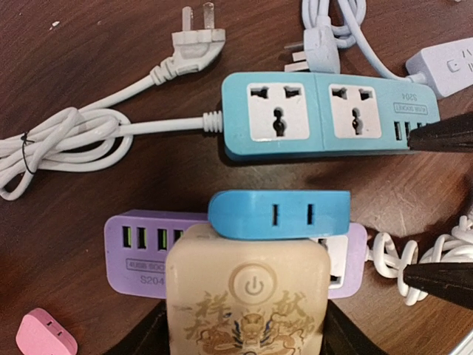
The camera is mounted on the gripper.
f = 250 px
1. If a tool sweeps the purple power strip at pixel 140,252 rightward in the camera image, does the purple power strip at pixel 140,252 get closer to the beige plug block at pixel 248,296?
yes
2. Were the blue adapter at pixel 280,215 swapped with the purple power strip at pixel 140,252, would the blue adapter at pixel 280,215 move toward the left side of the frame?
yes
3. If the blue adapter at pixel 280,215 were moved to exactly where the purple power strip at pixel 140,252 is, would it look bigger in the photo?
no
